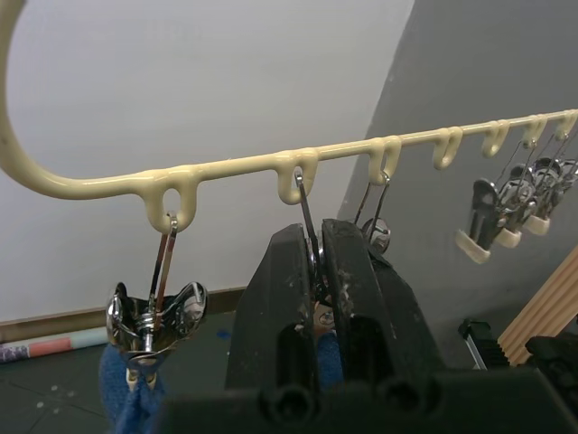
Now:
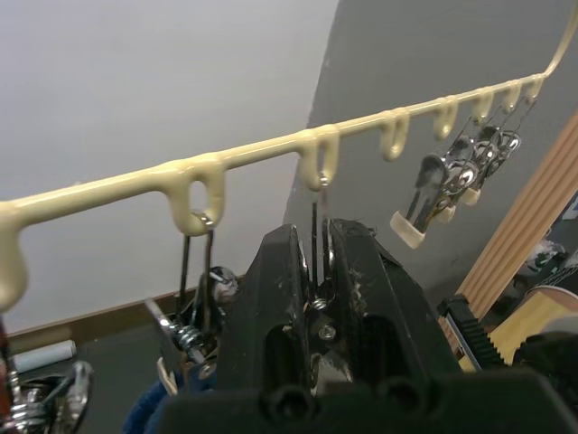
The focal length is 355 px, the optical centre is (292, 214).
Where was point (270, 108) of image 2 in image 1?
[330, 120]
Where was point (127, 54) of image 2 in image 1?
[204, 64]
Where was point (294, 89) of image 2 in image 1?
[356, 103]
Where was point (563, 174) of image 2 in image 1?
out of view
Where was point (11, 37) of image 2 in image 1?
[109, 47]
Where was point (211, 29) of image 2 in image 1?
[282, 43]
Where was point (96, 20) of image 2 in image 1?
[180, 32]
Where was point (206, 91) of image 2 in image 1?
[271, 101]
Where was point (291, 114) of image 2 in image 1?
[350, 126]
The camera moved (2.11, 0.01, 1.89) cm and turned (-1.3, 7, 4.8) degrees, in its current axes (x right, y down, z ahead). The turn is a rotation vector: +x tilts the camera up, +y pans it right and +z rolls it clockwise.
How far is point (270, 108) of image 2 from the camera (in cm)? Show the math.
In image 1: (330, 120)
Lens distortion: small
With the camera's turn undone = (330, 120) rotated by (1.3, -7, -4.8) degrees = (278, 111)
Parallax in x = 278 − 270 = 8 px, too small to triangulate
Estimated depth ≈ 84.8 cm
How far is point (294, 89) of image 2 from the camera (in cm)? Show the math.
In image 1: (356, 103)
Lens distortion: small
With the camera's turn undone = (356, 103) rotated by (1.3, -7, -4.8) degrees = (303, 92)
Parallax in x = 303 − 294 = 9 px, too small to triangulate
Estimated depth ≈ 85.2 cm
